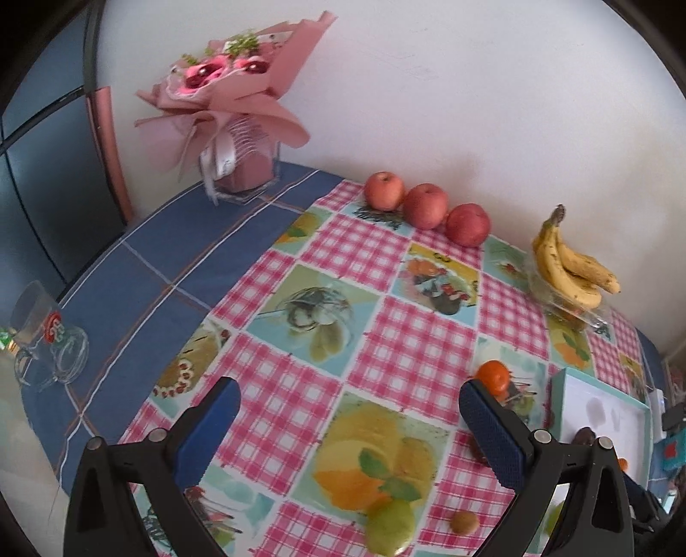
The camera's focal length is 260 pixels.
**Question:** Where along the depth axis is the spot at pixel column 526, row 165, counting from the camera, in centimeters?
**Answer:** I'd say 34.0 cm.

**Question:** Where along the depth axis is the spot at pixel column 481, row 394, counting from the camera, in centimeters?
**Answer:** I'd say 9.0 cm.

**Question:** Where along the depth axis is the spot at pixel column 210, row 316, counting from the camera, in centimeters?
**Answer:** I'd say 27.7 cm.

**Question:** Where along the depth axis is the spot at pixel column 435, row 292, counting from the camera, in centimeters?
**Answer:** I'd say 33.1 cm.

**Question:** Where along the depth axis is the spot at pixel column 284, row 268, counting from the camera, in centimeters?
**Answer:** I'd say 33.3 cm.

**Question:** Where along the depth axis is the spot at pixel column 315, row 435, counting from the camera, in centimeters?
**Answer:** I'd say 21.6 cm.

